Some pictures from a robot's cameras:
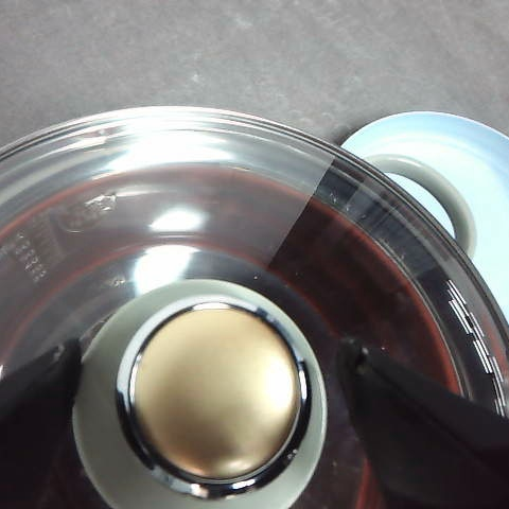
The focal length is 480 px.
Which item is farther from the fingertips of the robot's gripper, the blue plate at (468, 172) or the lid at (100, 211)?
the blue plate
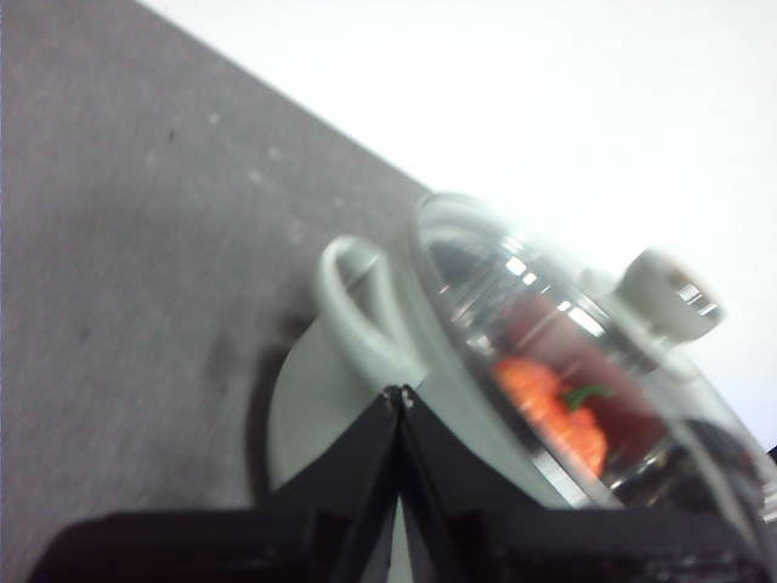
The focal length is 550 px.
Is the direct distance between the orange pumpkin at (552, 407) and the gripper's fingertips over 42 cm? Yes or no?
no
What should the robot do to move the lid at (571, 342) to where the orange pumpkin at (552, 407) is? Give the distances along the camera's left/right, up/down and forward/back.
left by 2.0 cm, down by 3.4 cm and back by 3.1 cm
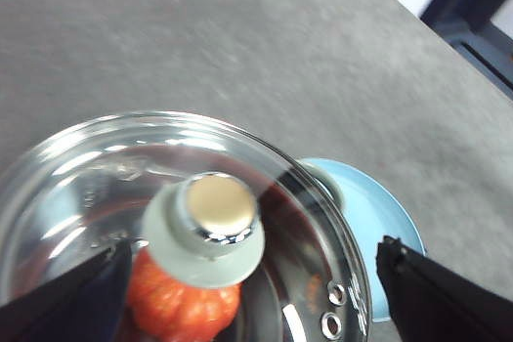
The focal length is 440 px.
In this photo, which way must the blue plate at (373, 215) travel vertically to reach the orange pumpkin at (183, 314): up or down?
down
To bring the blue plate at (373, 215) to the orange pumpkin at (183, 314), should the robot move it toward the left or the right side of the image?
left
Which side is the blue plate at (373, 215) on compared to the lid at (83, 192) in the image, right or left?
right
